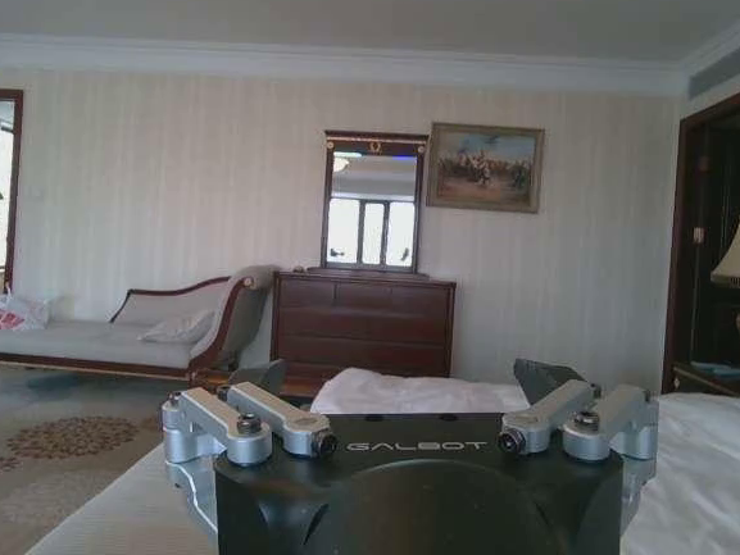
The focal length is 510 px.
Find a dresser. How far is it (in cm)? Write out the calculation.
Position in the image: (385, 323)
Endpoints: (273, 330), (451, 338)
Size in the image = sqrt((451 - 273)^2 + (338 - 330)^2) = 178 px
True size ≈ 112.7 cm
Distance from the camera = focal length * true size / size in the image = 510 * 112.7 / 178 = 322.9 cm
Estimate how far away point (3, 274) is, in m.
3.773
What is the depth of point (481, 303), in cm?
362.5
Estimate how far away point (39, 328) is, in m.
3.192
